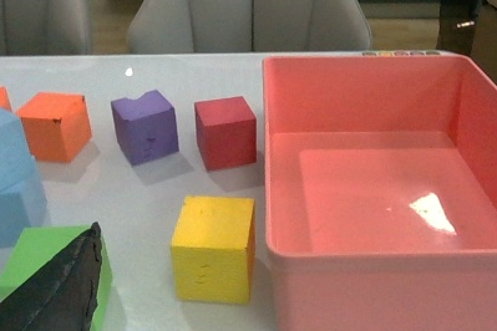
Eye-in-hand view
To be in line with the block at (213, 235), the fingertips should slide 3.4 cm to the left.
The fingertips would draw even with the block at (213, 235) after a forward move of 21.6 cm.
